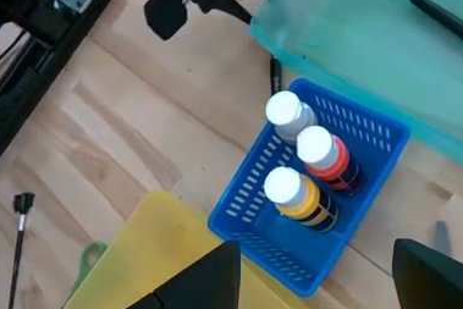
(1) gripper pushed 30 centimetres where it points... still short of the blue basket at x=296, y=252?
1. No 2. Yes
Solution: 1.
